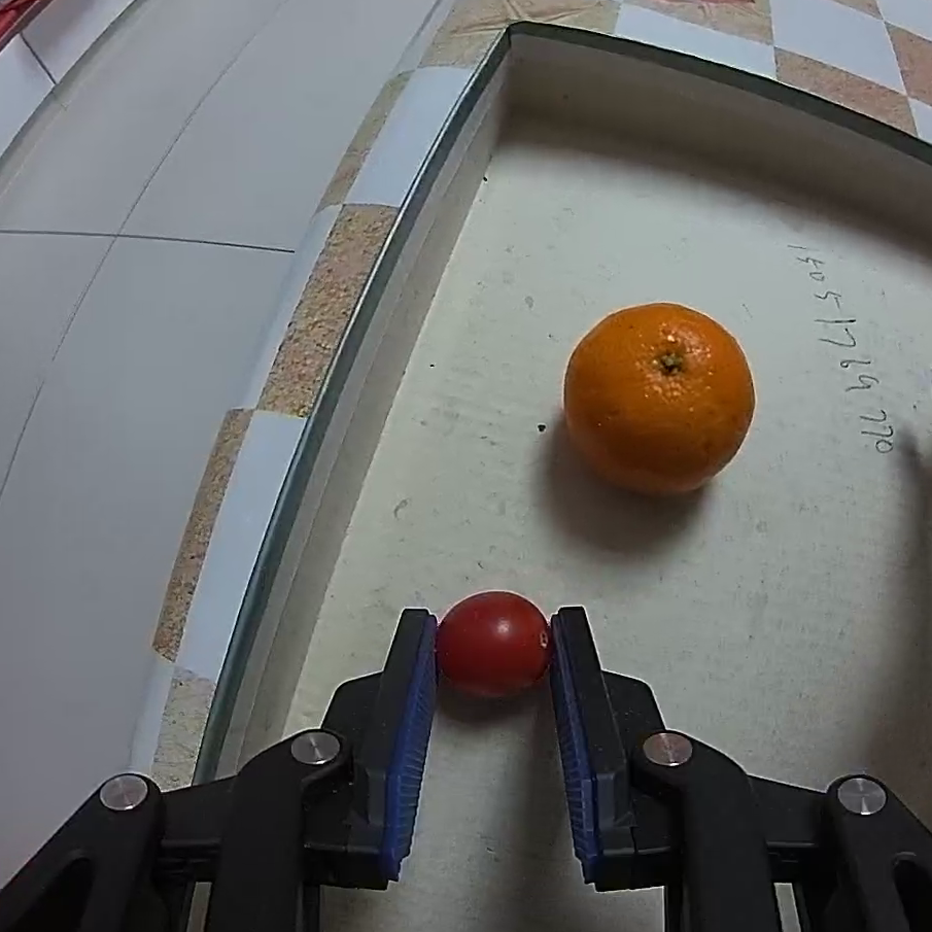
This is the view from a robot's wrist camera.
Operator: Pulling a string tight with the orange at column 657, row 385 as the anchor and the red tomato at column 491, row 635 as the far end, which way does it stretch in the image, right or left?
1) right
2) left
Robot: 2
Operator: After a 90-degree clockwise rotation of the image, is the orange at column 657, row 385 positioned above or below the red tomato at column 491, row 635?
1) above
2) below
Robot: 2
